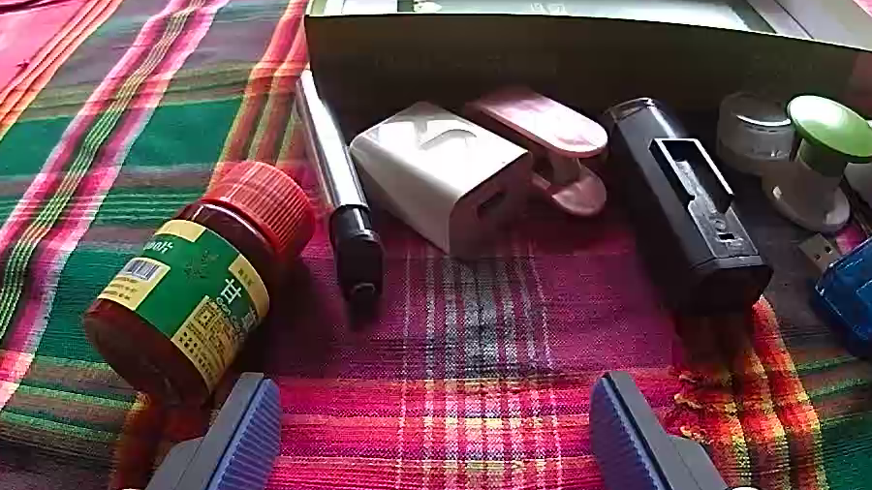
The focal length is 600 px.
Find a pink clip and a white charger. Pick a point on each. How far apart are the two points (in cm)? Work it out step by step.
Pink clip: pixel (544, 126), depth: about 15.8 cm
White charger: pixel (442, 173), depth: about 14.8 cm
Gap in the image plane: about 3.1 cm
Depth gap = 15.8 - 14.8 = 1.0 cm
Total distance = sqrt(gap in the image plane^2 + depth gap^2) = sqrt(3.1^2 + 1.0^2) = 3.3 cm
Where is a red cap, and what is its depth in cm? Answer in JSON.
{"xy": [253, 187], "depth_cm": 13.5}
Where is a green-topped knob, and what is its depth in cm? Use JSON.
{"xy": [834, 138], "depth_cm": 14.5}
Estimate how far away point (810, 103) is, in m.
0.160
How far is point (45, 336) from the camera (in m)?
0.137
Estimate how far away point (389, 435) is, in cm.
12.0
